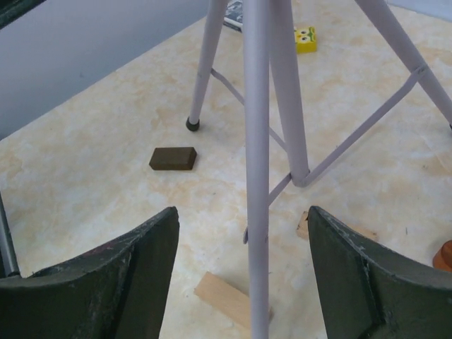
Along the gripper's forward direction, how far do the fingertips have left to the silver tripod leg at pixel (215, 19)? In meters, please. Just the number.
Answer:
0.16
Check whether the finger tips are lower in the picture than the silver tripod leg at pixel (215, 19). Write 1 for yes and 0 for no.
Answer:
1
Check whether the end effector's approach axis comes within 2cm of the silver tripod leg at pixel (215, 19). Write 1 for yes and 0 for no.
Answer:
0
